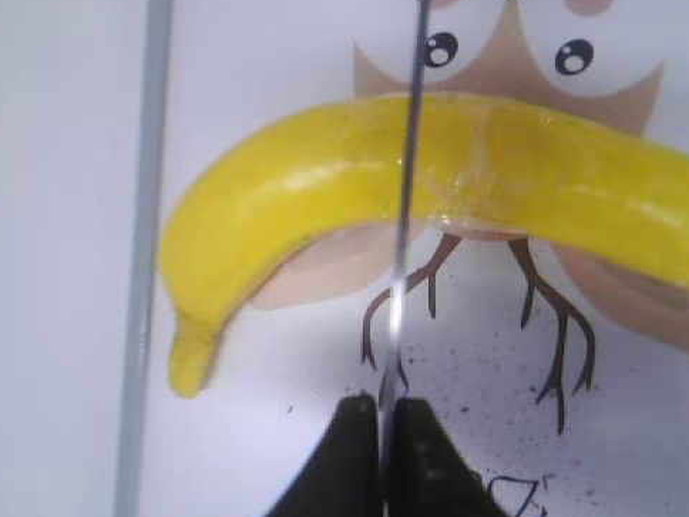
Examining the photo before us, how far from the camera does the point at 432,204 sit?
17.9 cm

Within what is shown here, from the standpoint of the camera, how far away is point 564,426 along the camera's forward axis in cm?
20.4

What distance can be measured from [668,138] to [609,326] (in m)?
0.06

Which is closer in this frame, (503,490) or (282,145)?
(282,145)

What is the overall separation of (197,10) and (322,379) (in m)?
0.12

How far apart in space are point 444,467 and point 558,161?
0.341ft

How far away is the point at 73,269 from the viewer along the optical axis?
0.23 meters

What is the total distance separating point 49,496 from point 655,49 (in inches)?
9.25

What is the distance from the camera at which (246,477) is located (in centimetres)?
21.9

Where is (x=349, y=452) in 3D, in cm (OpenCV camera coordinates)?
(0.1, 2.7, 9.6)

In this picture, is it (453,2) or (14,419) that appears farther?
(14,419)

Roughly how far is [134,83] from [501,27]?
11.5 cm

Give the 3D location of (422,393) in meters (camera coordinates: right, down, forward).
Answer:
(0.023, 0.041, 0.210)

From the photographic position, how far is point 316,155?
0.593 ft

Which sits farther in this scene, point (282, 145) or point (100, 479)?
point (100, 479)

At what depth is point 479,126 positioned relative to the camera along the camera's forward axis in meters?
0.17

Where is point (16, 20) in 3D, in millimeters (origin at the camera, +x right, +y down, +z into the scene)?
(-105, -76, 232)

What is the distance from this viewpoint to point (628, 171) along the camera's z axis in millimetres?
170

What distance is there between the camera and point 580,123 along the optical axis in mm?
175

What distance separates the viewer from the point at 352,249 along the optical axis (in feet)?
0.70

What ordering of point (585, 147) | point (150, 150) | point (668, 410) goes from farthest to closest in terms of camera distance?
point (150, 150) → point (668, 410) → point (585, 147)

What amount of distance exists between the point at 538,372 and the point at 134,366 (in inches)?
4.95

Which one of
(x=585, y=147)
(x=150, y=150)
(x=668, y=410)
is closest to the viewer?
(x=585, y=147)
